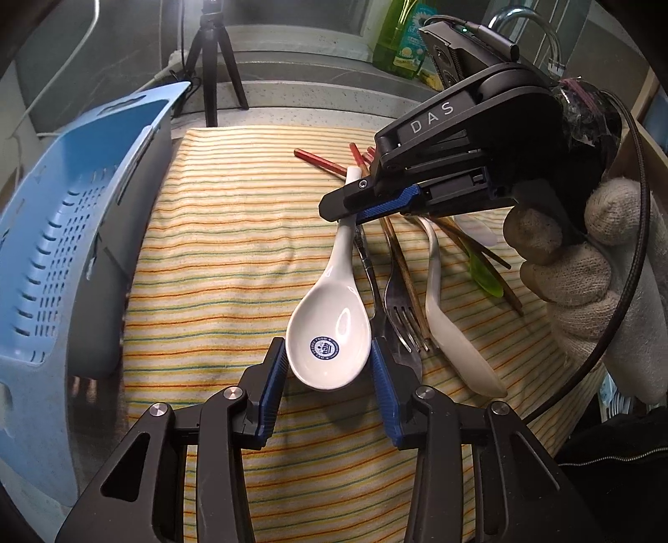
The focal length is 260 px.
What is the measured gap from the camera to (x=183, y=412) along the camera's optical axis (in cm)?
6.9

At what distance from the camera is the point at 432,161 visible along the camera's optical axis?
4.04 inches

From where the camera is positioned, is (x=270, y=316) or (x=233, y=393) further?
(x=270, y=316)

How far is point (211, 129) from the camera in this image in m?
0.226

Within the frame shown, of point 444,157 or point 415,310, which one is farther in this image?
point 415,310

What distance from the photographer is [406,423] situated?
0.070 m

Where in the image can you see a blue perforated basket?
[62,250]

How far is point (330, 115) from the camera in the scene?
0.379 m

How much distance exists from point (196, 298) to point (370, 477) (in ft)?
0.460

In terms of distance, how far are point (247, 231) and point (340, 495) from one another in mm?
173

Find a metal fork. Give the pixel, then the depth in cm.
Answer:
[400, 309], 16.4 cm

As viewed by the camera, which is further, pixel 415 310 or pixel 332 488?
pixel 415 310

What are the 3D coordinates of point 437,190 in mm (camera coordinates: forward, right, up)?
(153, 71, 58)

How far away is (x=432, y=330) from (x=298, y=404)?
90mm

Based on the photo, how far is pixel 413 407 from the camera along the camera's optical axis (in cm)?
7.6

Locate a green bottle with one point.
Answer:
(397, 37)

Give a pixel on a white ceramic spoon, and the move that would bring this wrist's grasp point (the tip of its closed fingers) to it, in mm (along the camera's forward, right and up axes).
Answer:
(329, 334), offset (1, 0, 6)

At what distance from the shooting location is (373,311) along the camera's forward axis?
16.0 centimetres

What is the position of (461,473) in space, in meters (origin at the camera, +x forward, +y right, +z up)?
(0.043, 0.032, -0.047)

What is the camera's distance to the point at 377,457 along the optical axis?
111mm

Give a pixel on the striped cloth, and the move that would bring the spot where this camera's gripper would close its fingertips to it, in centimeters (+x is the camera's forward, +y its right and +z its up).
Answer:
(234, 250), offset (3.0, -6.2, 5.3)

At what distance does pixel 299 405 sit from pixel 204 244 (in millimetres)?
118

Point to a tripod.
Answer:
[213,62]
